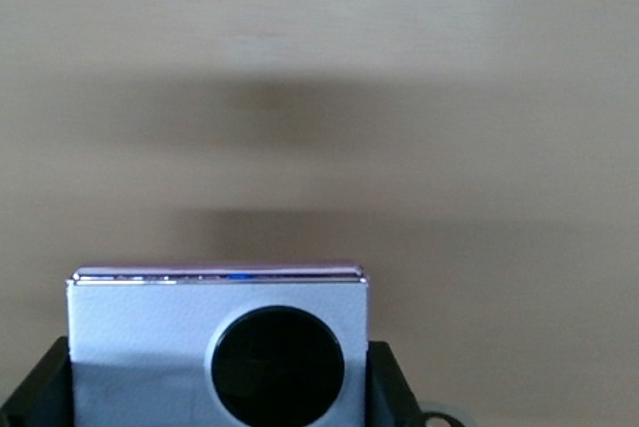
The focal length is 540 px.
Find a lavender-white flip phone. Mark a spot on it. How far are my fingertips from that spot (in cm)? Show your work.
Where the fingertips would meet: at (223, 357), depth ≈ 16.4 cm
Lavender-white flip phone: at (220, 370), depth ≈ 12.9 cm
Forward = object depth − fingertip depth = 12.9 − 16.4 = -3.5 cm
Right of the fingertips ≈ 0.1 cm
Down from the fingertips ≈ -1.0 cm
Straight-line distance = √(forward² + right² + down²) = √((-3.5)² + 0.1² + (-1.0)²) = 3.6 cm
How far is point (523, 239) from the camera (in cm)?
22.2
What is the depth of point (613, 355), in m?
0.229
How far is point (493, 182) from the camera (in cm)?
21.8
